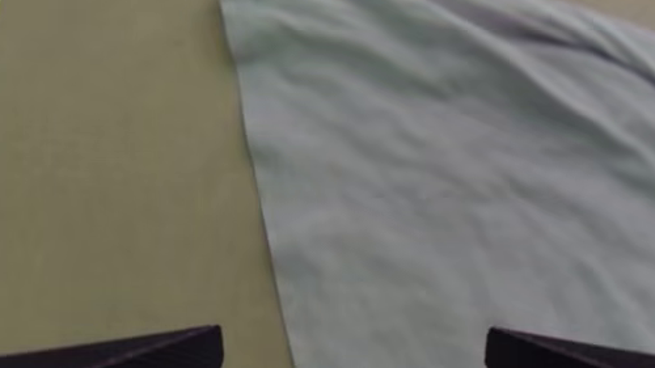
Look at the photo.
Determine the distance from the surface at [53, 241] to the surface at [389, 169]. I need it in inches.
8.7
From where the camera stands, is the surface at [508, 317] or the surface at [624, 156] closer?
surface at [508, 317]
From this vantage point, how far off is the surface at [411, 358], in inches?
9.8
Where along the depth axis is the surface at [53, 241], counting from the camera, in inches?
9.8
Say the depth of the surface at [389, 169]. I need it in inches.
11.1
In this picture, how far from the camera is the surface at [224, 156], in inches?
10.8
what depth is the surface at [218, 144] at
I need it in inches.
10.9
